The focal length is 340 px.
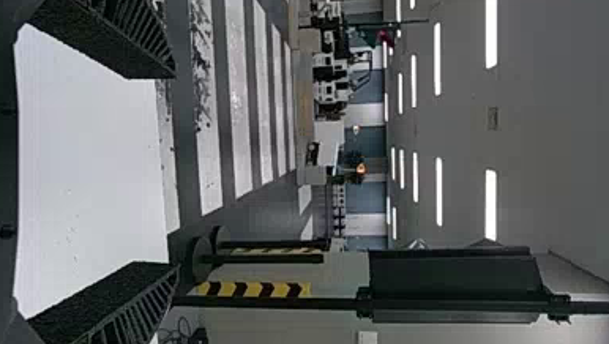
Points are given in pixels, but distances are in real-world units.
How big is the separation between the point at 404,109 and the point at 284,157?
5611mm

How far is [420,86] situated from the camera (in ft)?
25.364

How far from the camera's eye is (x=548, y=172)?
278.1cm

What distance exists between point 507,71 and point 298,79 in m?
4.256

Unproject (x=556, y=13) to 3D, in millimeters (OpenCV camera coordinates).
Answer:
(1967, -1243, 2642)

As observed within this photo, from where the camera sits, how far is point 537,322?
2149 millimetres

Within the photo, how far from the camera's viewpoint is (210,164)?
2702mm

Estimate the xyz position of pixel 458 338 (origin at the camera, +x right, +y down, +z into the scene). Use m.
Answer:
(0.995, 1.079, 2.212)

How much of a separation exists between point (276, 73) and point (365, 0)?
33.065 ft

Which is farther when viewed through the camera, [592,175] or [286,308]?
[592,175]

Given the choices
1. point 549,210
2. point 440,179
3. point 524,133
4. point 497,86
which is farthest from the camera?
point 440,179

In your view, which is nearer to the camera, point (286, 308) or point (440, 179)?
point (286, 308)

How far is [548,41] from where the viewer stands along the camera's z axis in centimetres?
274.2

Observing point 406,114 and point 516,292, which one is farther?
point 406,114

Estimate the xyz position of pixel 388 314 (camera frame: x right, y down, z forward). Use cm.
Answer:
(38.3, 64.9, 155.8)

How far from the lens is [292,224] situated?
610.9 cm

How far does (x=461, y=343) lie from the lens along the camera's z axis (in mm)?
2206

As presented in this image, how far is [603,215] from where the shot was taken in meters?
2.187

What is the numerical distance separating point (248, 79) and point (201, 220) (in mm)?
1830

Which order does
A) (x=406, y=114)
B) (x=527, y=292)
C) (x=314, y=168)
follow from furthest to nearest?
1. (x=406, y=114)
2. (x=314, y=168)
3. (x=527, y=292)

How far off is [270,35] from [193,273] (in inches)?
141.48

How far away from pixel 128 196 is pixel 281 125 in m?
4.880

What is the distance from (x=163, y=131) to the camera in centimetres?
204.0
